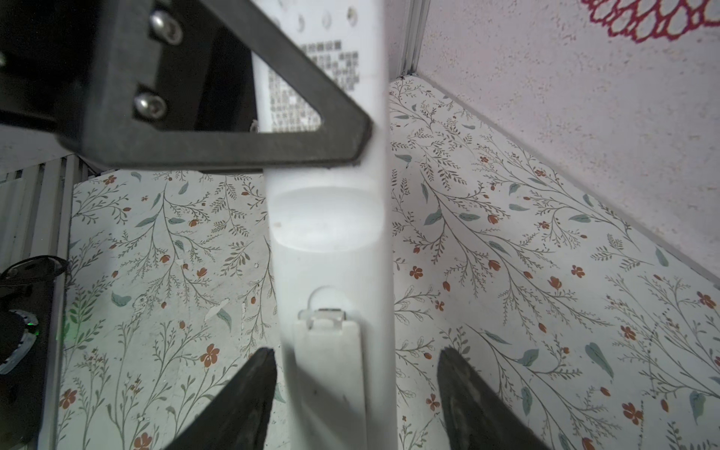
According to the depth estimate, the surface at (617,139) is 39.2 cm from the camera.
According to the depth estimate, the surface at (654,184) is 37.5 cm from the camera.
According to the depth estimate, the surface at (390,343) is 9.9 cm from the camera.
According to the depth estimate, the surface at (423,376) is 25.9 cm from the camera.
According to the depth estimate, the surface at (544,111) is 46.1 cm from the camera.
